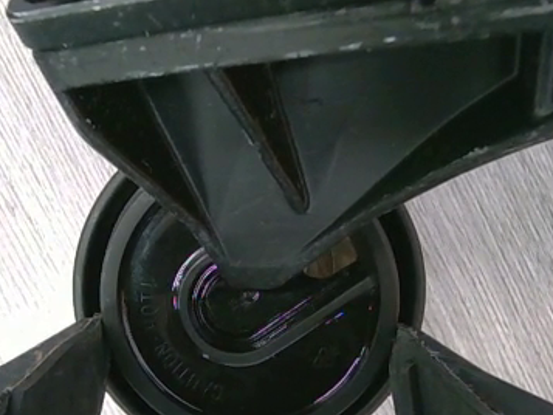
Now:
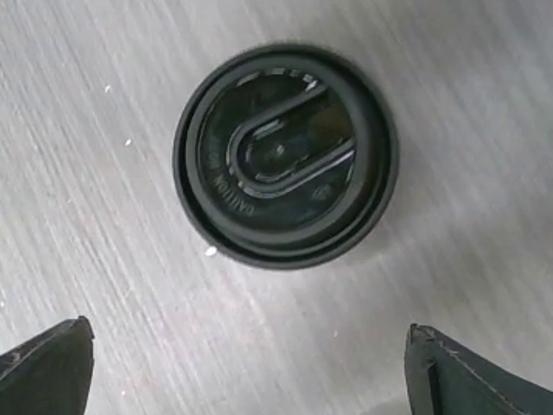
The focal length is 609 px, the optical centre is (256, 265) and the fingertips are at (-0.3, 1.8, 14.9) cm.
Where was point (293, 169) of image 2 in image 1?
[277, 323]
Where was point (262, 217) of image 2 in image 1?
[238, 402]
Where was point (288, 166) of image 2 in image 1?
[269, 319]
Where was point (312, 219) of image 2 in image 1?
[314, 401]
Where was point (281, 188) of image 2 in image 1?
[260, 351]
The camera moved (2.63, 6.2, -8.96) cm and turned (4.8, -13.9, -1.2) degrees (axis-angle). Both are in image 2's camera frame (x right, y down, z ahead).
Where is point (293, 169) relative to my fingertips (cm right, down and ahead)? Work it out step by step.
Match in image 1: (277, 323)
Lens distortion: small
With the camera's turn undone = (277, 323) rotated by (-4.8, 13.9, 1.2) degrees = (429, 381)
Parallax in y = 381 - 169 = 212 px
Pixels from centre = 381 - 265 = 116 px
Depth = (focal length * move down - pixels from centre * move ahead) / parallax = (609 * 6.2 - 116 * (-8.96)) / 212 = (3775.8 - (-1039.36)) / 212 = 4815.16 / 212 = 22.7 cm
Right of the camera = (x - centre x) * depth / focal length = (293 - 256) * 22.7 / 609 = 1.4 cm
Down from the camera = (y - centre y) * depth / focal length = (169 - 265) * 22.7 / 609 = -3.6 cm
From the fingertips = (right, down, depth) - fingertips = (1.4, -3.6, 22.7) - (-0.3, 1.8, 14.9) = (1.7, -5.4, 7.8) cm
Between the fingers? no
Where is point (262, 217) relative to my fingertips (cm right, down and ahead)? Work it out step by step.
Match in image 1: (238, 402)
Lens distortion: small
With the camera's turn undone = (238, 402) rotated by (-4.8, 13.9, 1.2) degrees = (386, 462)
Parallax in y = 462 - 217 = 245 px
Pixels from centre = 462 - 265 = 197 px
Depth = (focal length * move down - pixels from centre * move ahead) / parallax = (609 * 6.2 - 197 * (-8.96)) / 245 = (3775.8 - (-1765.12)) / 245 = 5540.92 / 245 = 22.6 cm
Right of the camera = (x - centre x) * depth / focal length = (262 - 256) * 22.6 / 609 = 0.2 cm
Down from the camera = (y - centre y) * depth / focal length = (217 - 265) * 22.6 / 609 = -1.8 cm
From the fingertips = (right, down, depth) - fingertips = (0.2, -1.8, 22.6) - (-0.3, 1.8, 14.9) = (0.5, -3.6, 7.7) cm
Between the fingers? no
